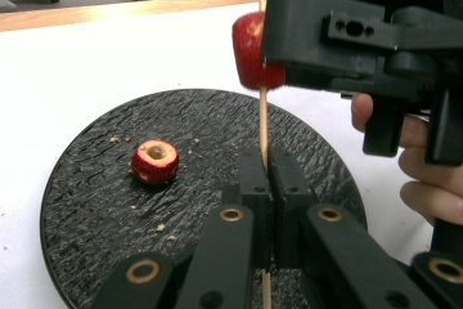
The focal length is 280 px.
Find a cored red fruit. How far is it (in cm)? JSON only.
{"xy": [260, 75], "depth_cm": 9.1}
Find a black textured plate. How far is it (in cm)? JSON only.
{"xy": [103, 213], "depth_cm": 16.9}
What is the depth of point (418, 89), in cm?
13.8
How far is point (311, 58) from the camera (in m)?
0.092
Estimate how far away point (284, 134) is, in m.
0.244
